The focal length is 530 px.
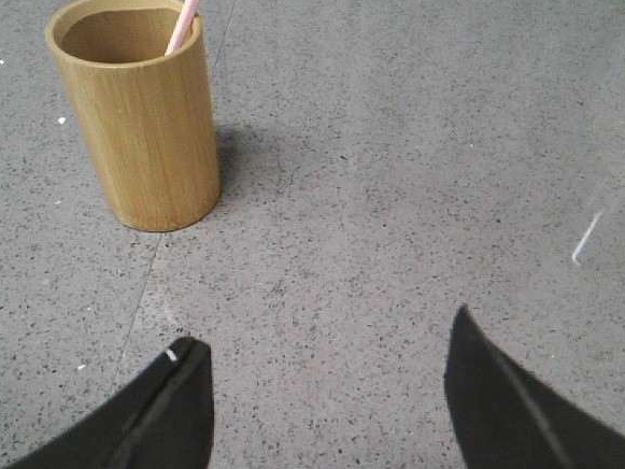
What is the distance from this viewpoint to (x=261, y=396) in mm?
297

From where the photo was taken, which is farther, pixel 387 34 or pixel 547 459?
pixel 387 34

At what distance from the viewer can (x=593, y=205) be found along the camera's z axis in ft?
1.297

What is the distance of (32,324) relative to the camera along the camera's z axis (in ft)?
1.051

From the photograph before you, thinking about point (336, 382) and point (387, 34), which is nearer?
point (336, 382)

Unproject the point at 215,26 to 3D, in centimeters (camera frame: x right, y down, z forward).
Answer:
(-9.8, -21.2, 53.9)

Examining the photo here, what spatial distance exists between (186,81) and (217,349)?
0.154 metres

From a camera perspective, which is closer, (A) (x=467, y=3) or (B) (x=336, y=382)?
(B) (x=336, y=382)

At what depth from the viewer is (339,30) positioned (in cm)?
54.3

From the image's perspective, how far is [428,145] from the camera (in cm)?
43.4

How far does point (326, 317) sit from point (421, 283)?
6.8 cm

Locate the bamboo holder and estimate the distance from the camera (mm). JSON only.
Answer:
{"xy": [142, 110], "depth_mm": 288}

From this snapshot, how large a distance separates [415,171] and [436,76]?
0.438 ft

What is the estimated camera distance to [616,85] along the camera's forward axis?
49.5 centimetres

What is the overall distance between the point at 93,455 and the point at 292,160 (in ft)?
1.171

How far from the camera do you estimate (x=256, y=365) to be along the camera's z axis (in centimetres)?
30.8

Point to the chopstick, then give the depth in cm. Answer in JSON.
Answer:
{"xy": [187, 16], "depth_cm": 29.7}

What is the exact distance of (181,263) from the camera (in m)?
0.352

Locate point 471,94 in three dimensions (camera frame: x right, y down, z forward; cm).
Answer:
(14.5, -12.8, 48.1)
